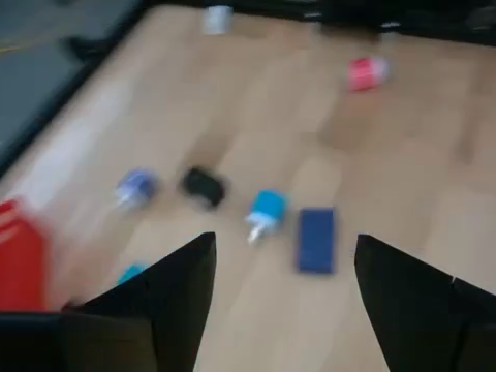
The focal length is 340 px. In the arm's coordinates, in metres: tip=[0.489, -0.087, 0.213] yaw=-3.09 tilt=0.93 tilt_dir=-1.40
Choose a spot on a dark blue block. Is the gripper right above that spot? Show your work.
Dark blue block: at (316, 240)
Where the gripper would land: (305, 344)
Offset right in the picture ≈ 0.018 m
Offset up in the picture ≈ 0.088 m
Picture right, in the arm's axes = (cos(yaw), sin(yaw)) = (cos(-3.09), sin(-3.09)) = (-0.999, -0.052)
Picture up, in the arm's axes = (-sin(yaw), cos(yaw)) = (0.052, -0.999)
Move = offset right · picture right + offset up · picture up = 0.018 · (-0.999, -0.052) + 0.088 · (0.052, -0.999) = (-0.013, -0.089) m
New position = tip + move = (0.489, -0.087) + (-0.013, -0.089) = (0.476, -0.176) m
Length of the move = √((-0.013)² + (-0.089)²) = 0.090 m
Lined up (within 0.02 m)? 0.090 ≥ 0.02, so no
